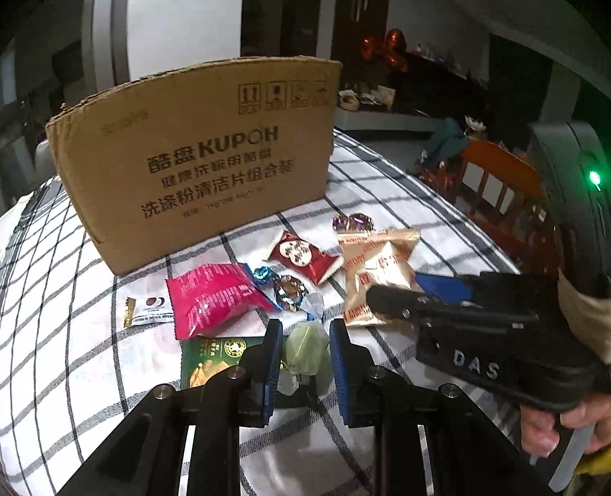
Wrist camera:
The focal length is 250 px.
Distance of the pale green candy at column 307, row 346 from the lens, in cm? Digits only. 11.1
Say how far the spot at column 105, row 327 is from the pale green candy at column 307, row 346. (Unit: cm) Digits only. 16.7
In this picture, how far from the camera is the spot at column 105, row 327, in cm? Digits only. 14.3
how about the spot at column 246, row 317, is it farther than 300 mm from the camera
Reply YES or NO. NO.
